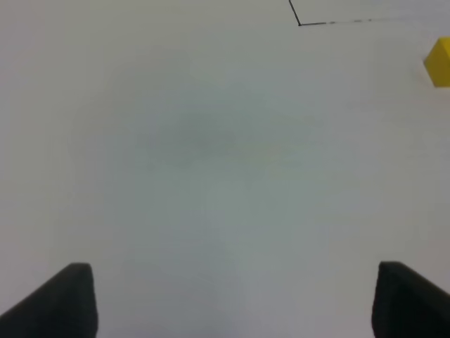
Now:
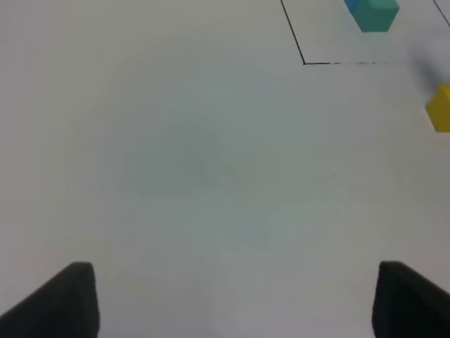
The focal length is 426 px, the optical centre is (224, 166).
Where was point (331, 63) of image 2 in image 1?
[327, 23]
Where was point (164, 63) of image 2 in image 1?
[157, 33]
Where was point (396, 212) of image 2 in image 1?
[397, 169]
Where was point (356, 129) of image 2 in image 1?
[354, 89]
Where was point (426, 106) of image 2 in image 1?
[424, 62]
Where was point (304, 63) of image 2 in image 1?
[300, 25]
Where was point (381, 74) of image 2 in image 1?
[378, 32]
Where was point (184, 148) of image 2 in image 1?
[182, 119]
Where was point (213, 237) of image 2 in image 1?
[215, 204]
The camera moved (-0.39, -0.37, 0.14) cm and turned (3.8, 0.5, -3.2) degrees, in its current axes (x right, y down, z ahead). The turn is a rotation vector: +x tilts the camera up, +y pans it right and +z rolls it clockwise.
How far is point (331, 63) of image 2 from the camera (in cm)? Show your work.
In image 1: (327, 23)
Lens distortion: small
Without the rotation = (327, 23) rotated by (-3.8, -0.5, 3.2) degrees = (328, 60)
Shift in x = 328 - 331 = -3 px, too small to triangulate
Estimated depth: about 53.2 cm
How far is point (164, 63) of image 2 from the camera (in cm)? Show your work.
In image 1: (157, 33)
Lens distortion: small
Without the rotation = (157, 33) rotated by (-3.8, -0.5, 3.2) degrees = (161, 60)
Shift in x = 161 - 164 = -3 px, too small to triangulate
Estimated depth: about 50.8 cm
